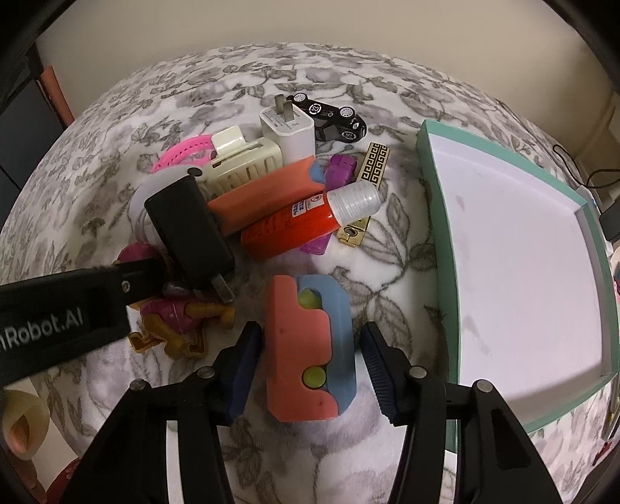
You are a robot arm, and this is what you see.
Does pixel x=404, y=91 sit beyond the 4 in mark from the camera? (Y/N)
Y
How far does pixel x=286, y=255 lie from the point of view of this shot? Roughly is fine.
The depth of pixel x=286, y=255 is 6 in.
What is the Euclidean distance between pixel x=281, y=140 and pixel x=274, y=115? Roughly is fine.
The segment joining pixel x=281, y=140 and pixel x=274, y=115 has a length of 1 in.
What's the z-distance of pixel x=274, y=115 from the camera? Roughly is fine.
Measured from the camera, pixel x=274, y=115 is 5 in away.
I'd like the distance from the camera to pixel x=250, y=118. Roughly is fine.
The distance between the lens and pixel x=250, y=118 is 8 in.
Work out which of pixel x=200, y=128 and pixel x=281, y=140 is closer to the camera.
Between pixel x=281, y=140 and pixel x=200, y=128, the nearer to the camera turns out to be pixel x=281, y=140.
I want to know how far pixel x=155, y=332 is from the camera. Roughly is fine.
In this image, the depth of pixel x=155, y=332 is roughly 4 in.
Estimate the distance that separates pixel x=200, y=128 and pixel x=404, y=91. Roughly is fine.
The direct distance between pixel x=200, y=128 and pixel x=404, y=91 works out to 10 in.
